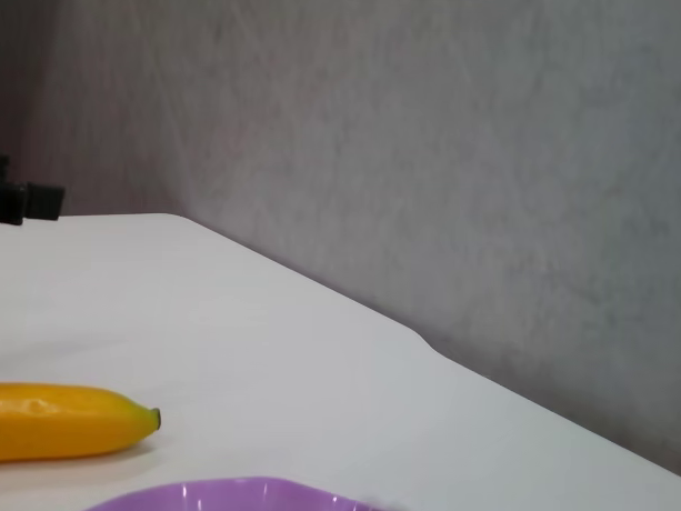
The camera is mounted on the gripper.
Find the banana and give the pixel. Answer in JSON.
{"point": [61, 422]}
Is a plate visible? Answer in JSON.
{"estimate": true}
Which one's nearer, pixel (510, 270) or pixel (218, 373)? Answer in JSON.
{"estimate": "pixel (218, 373)"}
